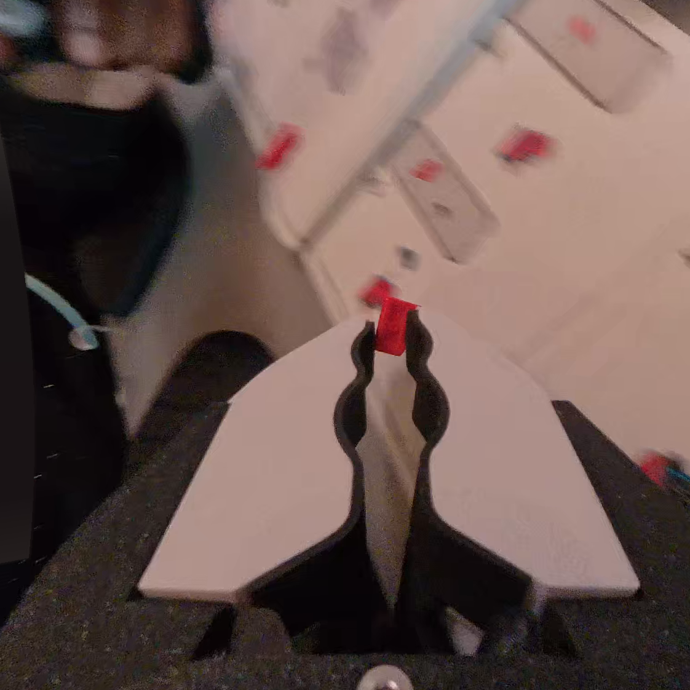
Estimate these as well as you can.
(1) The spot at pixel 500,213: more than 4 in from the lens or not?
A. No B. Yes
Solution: B.
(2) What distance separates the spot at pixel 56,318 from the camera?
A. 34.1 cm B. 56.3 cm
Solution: A.
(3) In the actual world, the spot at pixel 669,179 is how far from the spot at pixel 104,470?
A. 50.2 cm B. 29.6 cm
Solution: B.
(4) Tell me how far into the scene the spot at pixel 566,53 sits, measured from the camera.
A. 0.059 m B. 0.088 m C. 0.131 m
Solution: C.
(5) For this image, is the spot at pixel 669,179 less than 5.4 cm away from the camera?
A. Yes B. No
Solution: B.
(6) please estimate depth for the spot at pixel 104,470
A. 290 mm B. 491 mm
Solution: A.
